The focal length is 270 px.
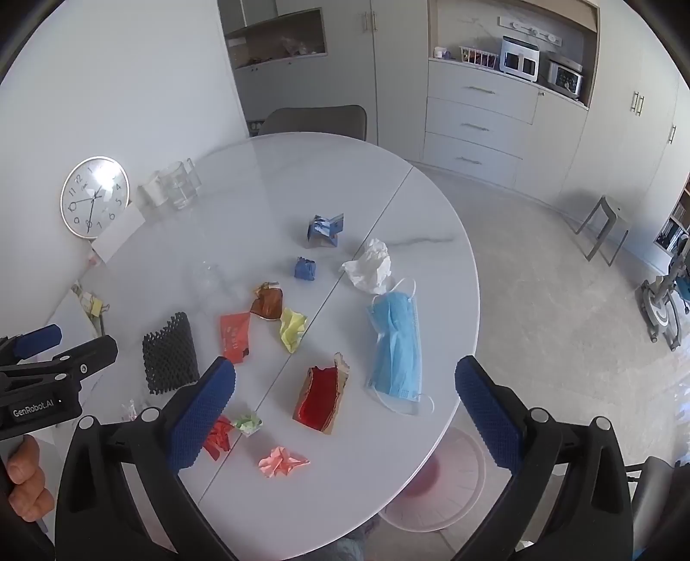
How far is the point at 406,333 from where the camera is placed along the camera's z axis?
337mm

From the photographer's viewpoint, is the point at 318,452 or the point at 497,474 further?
the point at 497,474

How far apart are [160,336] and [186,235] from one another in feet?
0.963

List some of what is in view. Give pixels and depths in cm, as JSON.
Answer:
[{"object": "red-and-brown torn packet", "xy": [321, 395], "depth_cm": 28.7}, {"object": "white tissue", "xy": [371, 266], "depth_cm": 42.9}, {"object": "blue face mask", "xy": [396, 341], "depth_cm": 32.5}, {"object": "pink bin", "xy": [436, 480], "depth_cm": 51.4}]

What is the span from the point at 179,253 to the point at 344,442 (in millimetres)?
522

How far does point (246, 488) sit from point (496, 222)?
6.132ft

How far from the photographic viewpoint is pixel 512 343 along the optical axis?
3.512ft

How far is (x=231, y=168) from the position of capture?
746mm

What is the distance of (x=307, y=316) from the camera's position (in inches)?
15.93

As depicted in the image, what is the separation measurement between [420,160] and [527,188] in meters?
0.911

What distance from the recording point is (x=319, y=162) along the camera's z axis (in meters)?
0.692

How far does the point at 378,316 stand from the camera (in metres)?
0.375

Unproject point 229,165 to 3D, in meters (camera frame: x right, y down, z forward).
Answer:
(-0.383, -0.397, 0.764)

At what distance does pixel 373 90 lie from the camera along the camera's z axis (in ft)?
5.312

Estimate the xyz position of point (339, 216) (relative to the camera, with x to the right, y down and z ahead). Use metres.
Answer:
(-0.010, -0.125, 0.477)

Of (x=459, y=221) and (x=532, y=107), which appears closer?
(x=459, y=221)

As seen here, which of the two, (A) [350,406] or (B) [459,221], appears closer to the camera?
(A) [350,406]

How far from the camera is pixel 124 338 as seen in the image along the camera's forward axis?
15.72 inches
